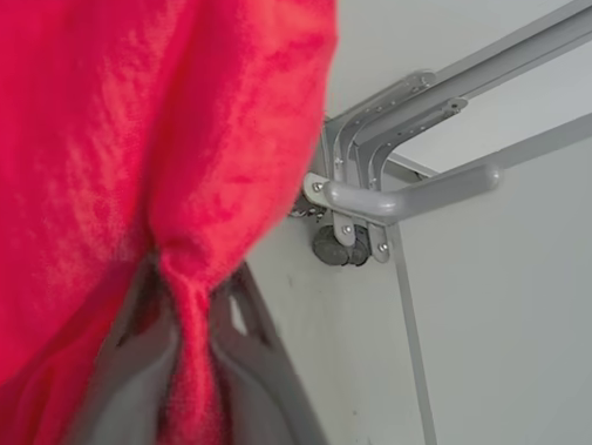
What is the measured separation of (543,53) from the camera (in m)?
0.762

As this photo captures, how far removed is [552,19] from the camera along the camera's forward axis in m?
0.737

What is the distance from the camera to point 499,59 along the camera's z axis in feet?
2.609

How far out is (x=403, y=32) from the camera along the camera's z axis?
30.29 inches

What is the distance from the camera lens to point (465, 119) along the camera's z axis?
2.908 feet
